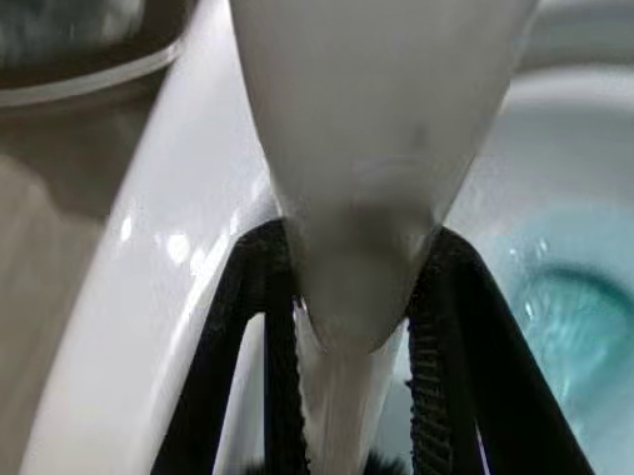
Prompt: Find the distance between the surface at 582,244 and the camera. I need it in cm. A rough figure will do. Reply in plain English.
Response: The distance from the camera to the surface at 582,244 is 41 cm.

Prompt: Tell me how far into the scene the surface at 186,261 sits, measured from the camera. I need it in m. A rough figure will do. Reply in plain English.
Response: Along the camera's viewing axis, the surface at 186,261 is 0.27 m out.

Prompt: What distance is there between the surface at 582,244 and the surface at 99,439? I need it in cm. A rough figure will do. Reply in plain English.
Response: Between the surface at 582,244 and the surface at 99,439, the distance is 26 cm.

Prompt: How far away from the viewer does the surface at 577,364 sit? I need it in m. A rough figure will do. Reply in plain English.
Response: The distance from the camera to the surface at 577,364 is 0.44 m.

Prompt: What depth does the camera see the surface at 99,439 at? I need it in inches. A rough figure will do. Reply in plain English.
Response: From where the picture was taken, the surface at 99,439 is about 10 in away.

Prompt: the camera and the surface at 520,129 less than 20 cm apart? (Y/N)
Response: N

